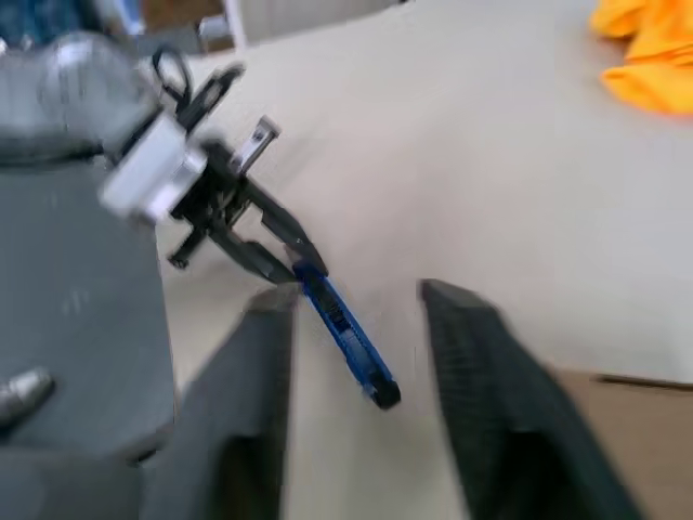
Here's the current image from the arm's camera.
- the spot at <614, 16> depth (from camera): 0.435m.
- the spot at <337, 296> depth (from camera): 0.242m.
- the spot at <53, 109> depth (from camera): 0.234m.
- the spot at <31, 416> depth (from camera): 1.031m.
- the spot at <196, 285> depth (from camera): 0.280m.
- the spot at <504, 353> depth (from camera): 0.069m.
